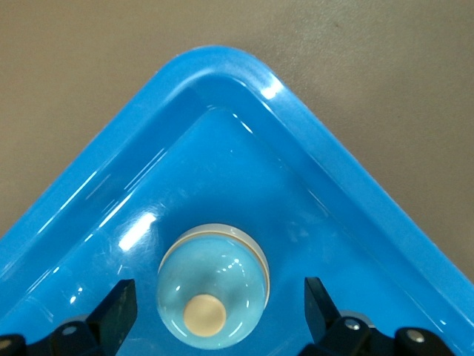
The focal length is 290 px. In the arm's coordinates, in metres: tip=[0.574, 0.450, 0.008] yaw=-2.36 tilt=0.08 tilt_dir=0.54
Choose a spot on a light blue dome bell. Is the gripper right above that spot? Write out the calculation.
Light blue dome bell: at (212, 293)
Going straight down, the gripper lands at: (219, 283)
Offset right in the image: about 0.001 m
Offset up in the image: about 0.010 m (measured in the arm's xy plane; from this camera angle, the point appears below the landing spot)
Image right, in the arm's axes = (cos(yaw), sin(yaw)) = (cos(-2.36), sin(-2.36)) = (-0.710, -0.704)
Image up, in the arm's axes = (-sin(yaw), cos(yaw)) = (0.704, -0.710)
Move = offset right * image right + offset up * image up = 0.001 * (-0.710, -0.704) + 0.010 * (0.704, -0.710) = (0.006, -0.008) m
Target = tip + move = (0.574, 0.450) + (0.006, -0.008) = (0.580, 0.442) m
Distance to move = sqrt(0.006^2 + (-0.008)^2) = 0.010 m
Lined up (within 0.02 m)? 0.010 < 0.02, so yes
